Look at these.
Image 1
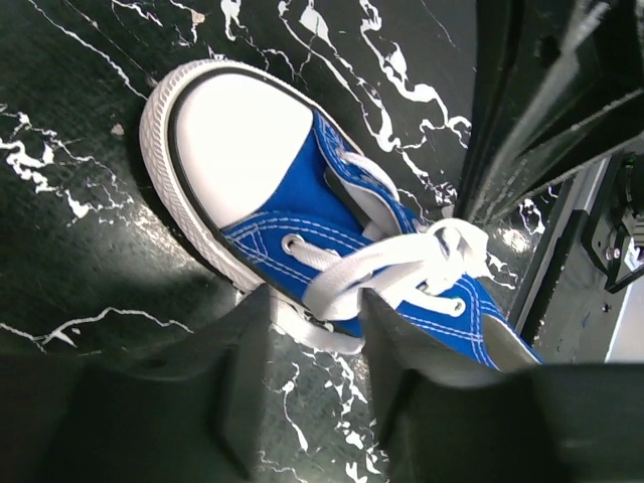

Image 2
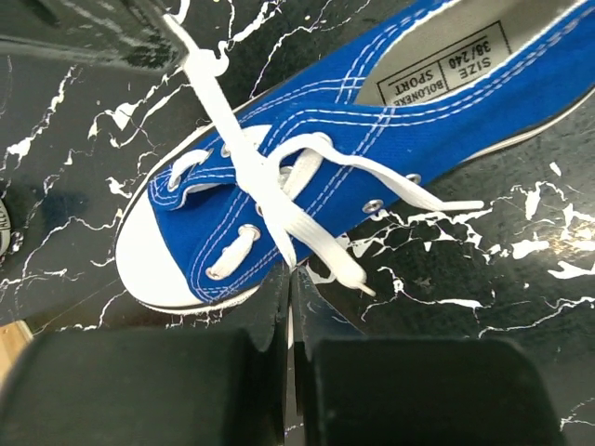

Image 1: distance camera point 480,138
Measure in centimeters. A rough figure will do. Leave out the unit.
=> 15
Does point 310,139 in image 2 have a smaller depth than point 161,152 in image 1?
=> Yep
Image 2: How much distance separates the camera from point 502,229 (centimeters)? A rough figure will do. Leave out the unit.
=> 16
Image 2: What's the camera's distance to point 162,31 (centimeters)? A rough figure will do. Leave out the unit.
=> 11
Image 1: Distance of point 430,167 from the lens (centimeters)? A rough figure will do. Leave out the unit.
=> 27
